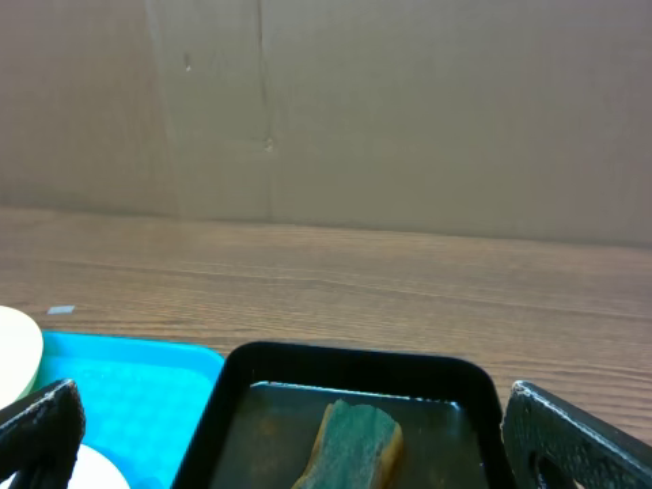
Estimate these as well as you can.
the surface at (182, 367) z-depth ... 36 cm
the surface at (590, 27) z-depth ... 48 cm
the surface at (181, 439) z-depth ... 30 cm
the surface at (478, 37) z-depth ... 50 cm
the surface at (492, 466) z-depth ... 28 cm
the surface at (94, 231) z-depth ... 61 cm
